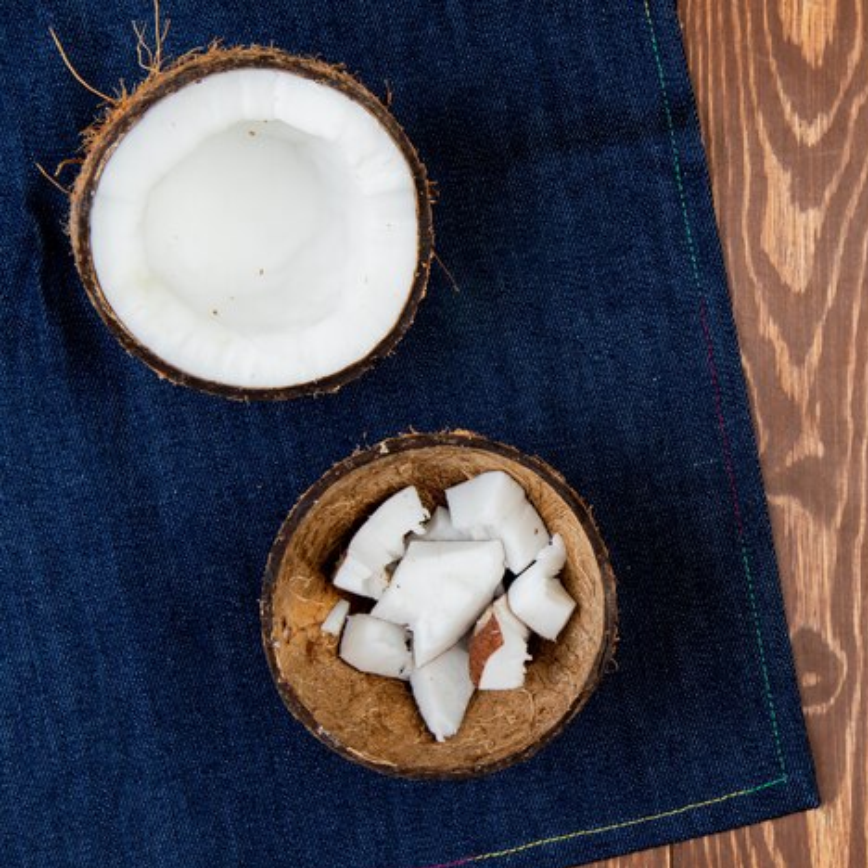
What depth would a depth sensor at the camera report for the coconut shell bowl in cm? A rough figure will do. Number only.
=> 59
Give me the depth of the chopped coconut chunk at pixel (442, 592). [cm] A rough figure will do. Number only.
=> 59
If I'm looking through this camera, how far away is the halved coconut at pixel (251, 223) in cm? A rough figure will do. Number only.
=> 58
